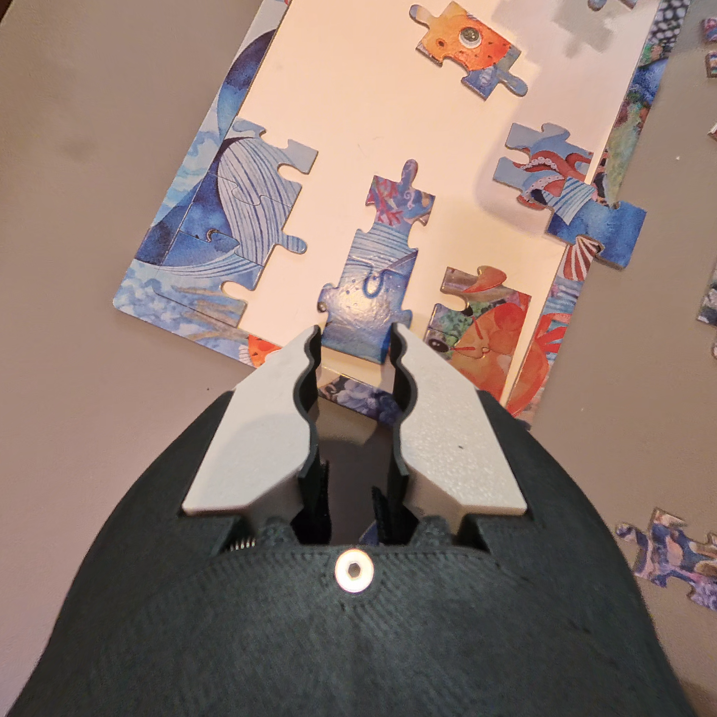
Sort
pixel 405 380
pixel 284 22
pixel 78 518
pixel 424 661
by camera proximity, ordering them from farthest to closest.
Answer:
pixel 284 22 → pixel 78 518 → pixel 405 380 → pixel 424 661

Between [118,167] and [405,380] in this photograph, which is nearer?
[405,380]

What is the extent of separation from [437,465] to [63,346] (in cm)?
18.3

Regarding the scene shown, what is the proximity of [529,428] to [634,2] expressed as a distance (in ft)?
0.81

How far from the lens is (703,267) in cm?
16.5

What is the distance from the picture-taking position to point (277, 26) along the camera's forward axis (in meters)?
0.17

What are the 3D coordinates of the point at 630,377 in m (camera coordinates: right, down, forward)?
(0.142, 0.010, 0.159)

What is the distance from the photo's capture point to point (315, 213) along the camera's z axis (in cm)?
16.0

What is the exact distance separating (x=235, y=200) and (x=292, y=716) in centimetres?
18.3

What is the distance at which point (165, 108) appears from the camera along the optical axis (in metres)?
0.16

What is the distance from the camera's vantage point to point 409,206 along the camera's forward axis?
0.16 meters

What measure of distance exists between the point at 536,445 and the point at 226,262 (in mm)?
154

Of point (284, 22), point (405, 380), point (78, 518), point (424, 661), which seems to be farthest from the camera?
point (284, 22)

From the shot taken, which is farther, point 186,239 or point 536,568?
point 186,239

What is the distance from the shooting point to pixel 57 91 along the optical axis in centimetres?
15.8

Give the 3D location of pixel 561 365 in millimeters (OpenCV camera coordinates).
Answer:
(106, 3, 158)

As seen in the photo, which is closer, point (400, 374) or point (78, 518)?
point (400, 374)

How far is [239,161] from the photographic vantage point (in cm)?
15.9

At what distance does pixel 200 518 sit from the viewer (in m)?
0.06

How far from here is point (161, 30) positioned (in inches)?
6.38

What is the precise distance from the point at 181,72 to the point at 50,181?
88 mm

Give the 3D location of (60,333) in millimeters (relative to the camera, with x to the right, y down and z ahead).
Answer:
(-147, -13, 150)

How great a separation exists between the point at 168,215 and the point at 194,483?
0.485 feet
